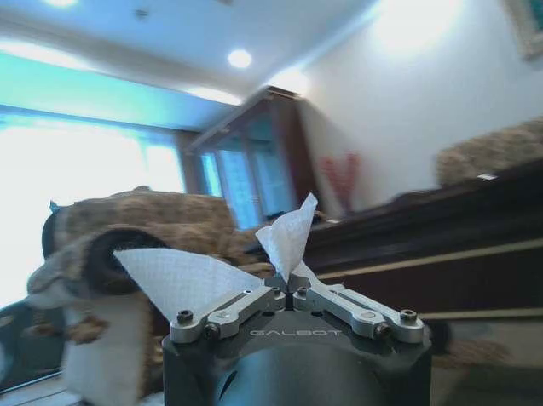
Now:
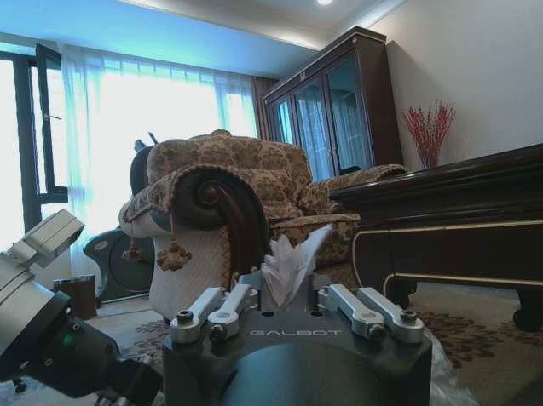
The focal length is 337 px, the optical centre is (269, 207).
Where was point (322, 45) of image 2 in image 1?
[240, 101]
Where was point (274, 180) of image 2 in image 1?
[198, 234]
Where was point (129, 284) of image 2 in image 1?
[39, 363]
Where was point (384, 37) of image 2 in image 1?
[295, 94]
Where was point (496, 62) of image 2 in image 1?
[388, 117]
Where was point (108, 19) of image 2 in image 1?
[14, 74]
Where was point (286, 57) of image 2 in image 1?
[207, 112]
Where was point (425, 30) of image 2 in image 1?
[329, 89]
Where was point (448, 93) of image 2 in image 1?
[354, 142]
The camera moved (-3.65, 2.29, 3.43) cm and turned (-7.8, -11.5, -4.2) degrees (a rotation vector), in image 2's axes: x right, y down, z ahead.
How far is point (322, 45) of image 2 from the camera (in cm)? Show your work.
Same point in image 1: (240, 101)
Lens distortion: small
Corrected for the turn = (240, 101) rotated by (7.8, 11.5, 4.2) degrees = (318, 48)
Parallax in x = 318 - 322 = -4 px, too small to triangulate
Estimated depth ≈ 375.9 cm
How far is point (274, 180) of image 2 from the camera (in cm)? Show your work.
Same point in image 1: (198, 234)
Lens distortion: small
Corrected for the turn = (198, 234) rotated by (7.8, 11.5, 4.2) degrees = (267, 185)
Parallax in x = 267 - 274 = -7 px, too small to triangulate
Estimated depth ≈ 183.5 cm
